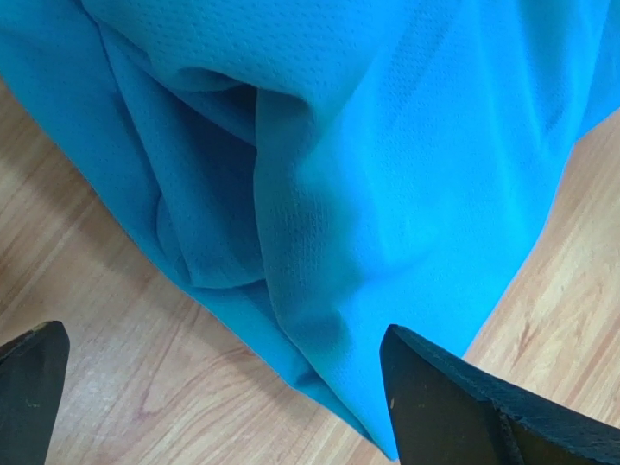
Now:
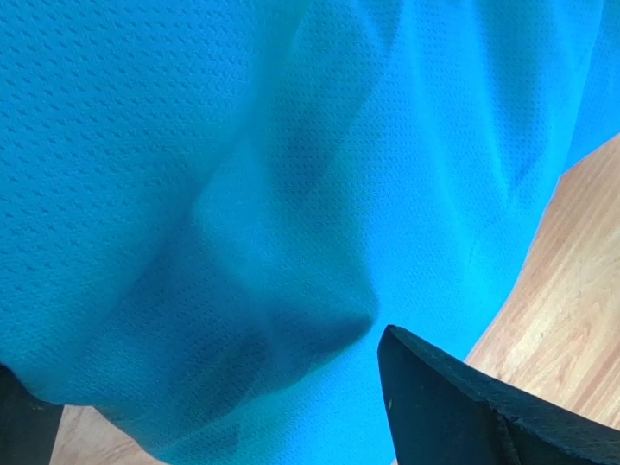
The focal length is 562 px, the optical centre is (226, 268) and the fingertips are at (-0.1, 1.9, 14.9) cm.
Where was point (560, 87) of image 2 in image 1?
[580, 51]
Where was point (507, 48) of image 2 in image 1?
[542, 13]
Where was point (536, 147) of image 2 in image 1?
[563, 100]
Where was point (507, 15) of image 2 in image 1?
out of view
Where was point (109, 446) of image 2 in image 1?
[216, 352]
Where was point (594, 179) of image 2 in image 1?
[602, 147]
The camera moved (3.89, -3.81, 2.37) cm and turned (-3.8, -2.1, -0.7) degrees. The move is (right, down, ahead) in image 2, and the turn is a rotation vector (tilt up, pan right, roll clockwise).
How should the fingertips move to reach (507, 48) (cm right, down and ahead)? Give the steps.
In image 1: (542, 13)
Lens distortion: small
With the camera's turn undone = (542, 13) rotated by (3.8, 2.1, 0.7) degrees = (585, -35)
Disparity in y = -35 - 48 = -83 px
Pixels from centre = -35 - 268 = -303 px
Depth = (focal length * move down - pixels from centre * move ahead) / disparity = (562 * (-3.81) - (-303) * 2.37) / (-83) = (-2141.22 - (-718.11)) / (-83) = -1423.11 / (-83) = 17.1 cm
Right of the camera = (x - centre x) * depth / focal length = (507 - 226) * 17.1 / 562 = 8.6 cm
Down from the camera = (y - centre y) * depth / focal length = (48 - 268) * 17.1 / 562 = -6.7 cm
Offset = (right, down, depth) - fingertips = (8.6, -6.7, 17.1) - (-0.1, 1.9, 14.9) = (8.7, -8.6, 2.2) cm
Between the fingers? no
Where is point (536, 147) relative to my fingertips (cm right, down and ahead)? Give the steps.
In image 1: (563, 100)
Lens distortion: small
With the camera's turn undone = (563, 100) rotated by (3.8, 2.1, 0.7) degrees = (602, 58)
Disparity in y = 58 - 147 = -89 px
Pixels from centre = 58 - 268 = -210 px
Depth = (focal length * move down - pixels from centre * move ahead) / disparity = (562 * (-3.81) - (-210) * 2.37) / (-89) = (-2141.22 - (-497.7)) / (-89) = -1643.52 / (-89) = 18.5 cm
Right of the camera: about 10.4 cm
Down from the camera: about -4.0 cm
Offset = (right, down, depth) - fingertips = (10.4, -4.0, 18.5) - (-0.1, 1.9, 14.9) = (10.5, -5.9, 3.6) cm
Between the fingers? no
